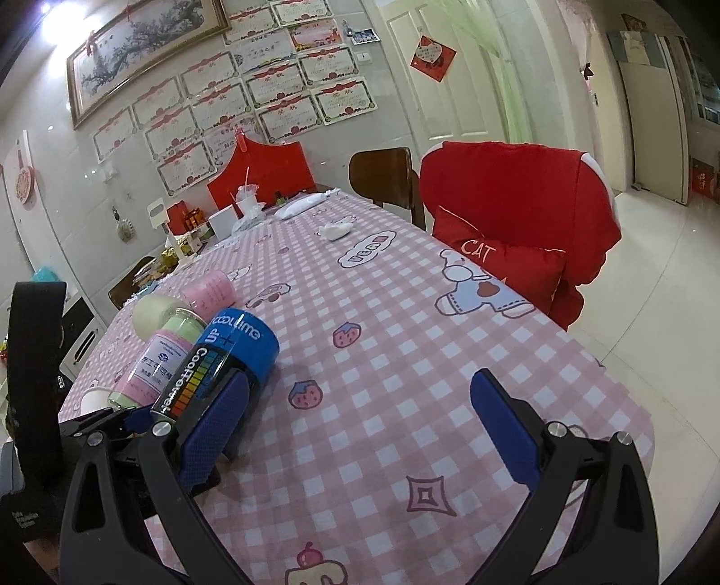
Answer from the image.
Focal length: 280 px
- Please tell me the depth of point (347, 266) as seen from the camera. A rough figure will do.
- That's 0.34 m.
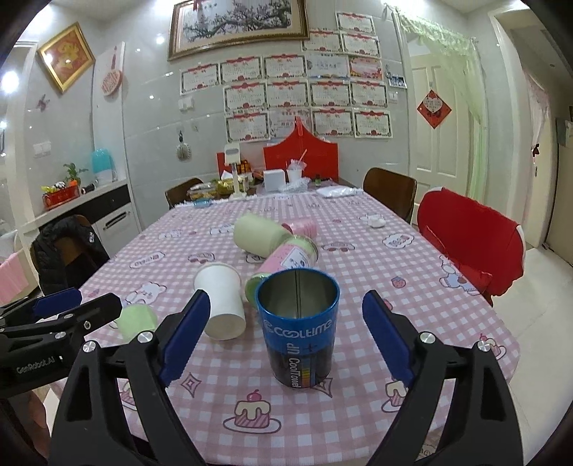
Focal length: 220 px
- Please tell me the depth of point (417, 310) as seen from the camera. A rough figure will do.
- That's 0.26 m.
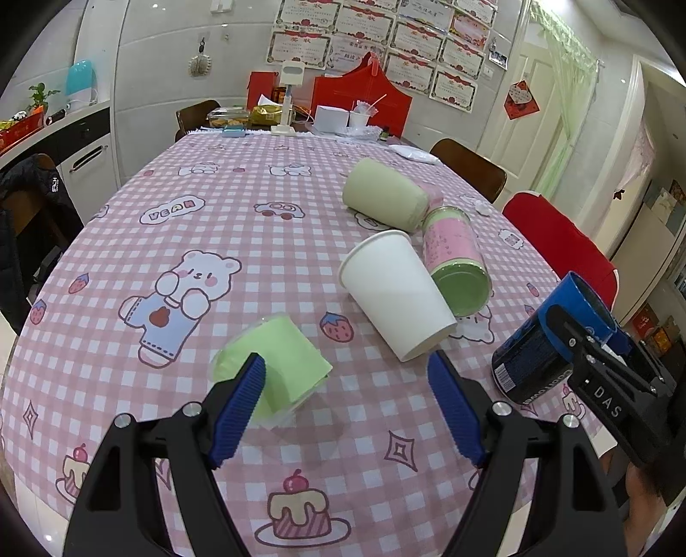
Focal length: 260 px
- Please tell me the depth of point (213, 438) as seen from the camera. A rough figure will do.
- That's 0.06 m.
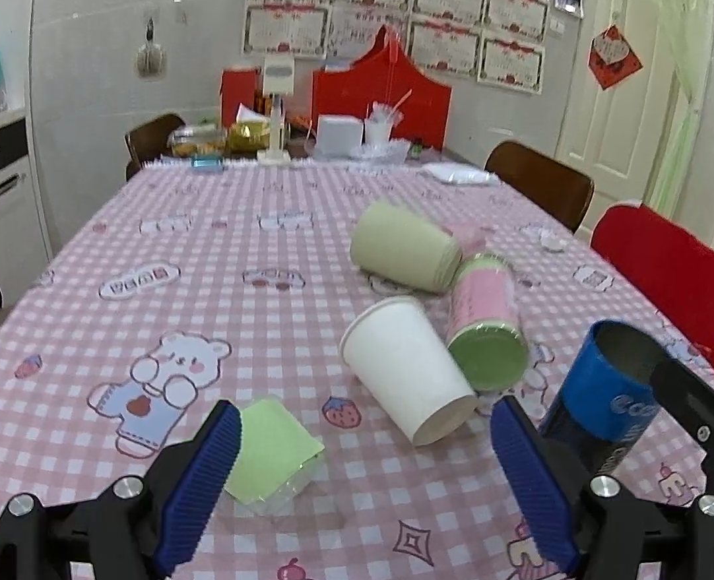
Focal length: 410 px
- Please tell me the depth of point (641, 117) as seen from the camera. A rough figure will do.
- That's 1.71 m.
